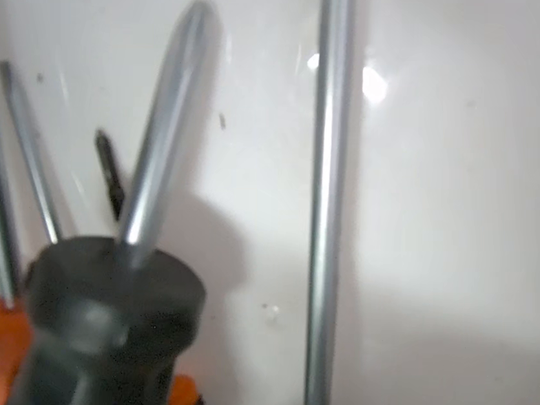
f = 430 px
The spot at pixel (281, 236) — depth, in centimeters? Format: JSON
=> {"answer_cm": 8.9}
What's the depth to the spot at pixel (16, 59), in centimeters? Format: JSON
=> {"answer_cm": 9.1}
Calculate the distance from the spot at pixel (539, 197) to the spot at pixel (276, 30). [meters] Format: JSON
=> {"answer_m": 0.054}
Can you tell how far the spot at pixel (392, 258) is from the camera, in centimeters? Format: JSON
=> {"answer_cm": 8.6}
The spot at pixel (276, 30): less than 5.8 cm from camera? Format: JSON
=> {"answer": false}
